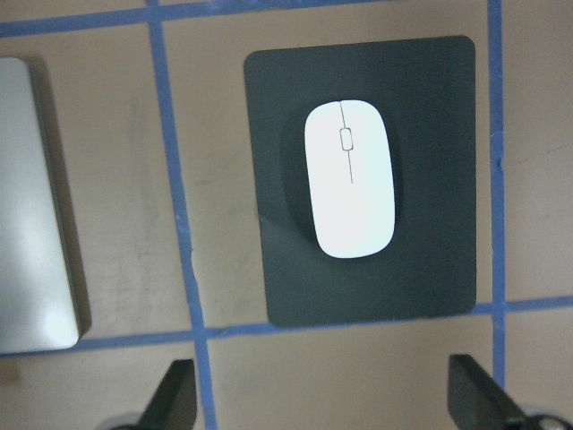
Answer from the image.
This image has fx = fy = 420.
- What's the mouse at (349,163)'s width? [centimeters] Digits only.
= 5.6
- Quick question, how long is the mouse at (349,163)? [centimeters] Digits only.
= 11.1
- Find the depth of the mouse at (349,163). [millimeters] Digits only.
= 282
